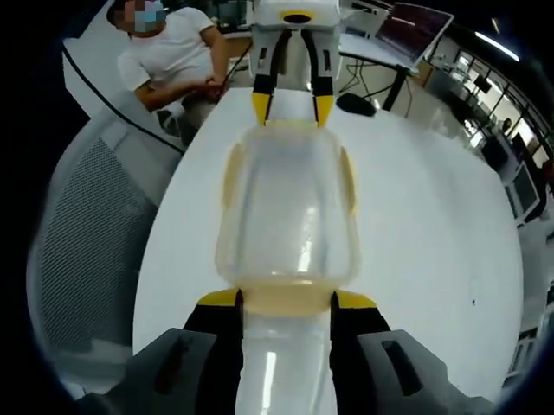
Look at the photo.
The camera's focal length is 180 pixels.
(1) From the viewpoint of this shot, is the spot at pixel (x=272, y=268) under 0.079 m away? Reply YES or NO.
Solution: NO
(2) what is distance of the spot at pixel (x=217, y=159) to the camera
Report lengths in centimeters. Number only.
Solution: 28.0
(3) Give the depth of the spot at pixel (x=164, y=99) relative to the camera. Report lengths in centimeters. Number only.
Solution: 46.9
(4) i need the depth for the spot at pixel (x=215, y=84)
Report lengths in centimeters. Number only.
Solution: 49.4
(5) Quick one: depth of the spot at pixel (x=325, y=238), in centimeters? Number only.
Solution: 21.0
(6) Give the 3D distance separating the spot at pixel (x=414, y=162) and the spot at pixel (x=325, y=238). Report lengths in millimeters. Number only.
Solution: 286
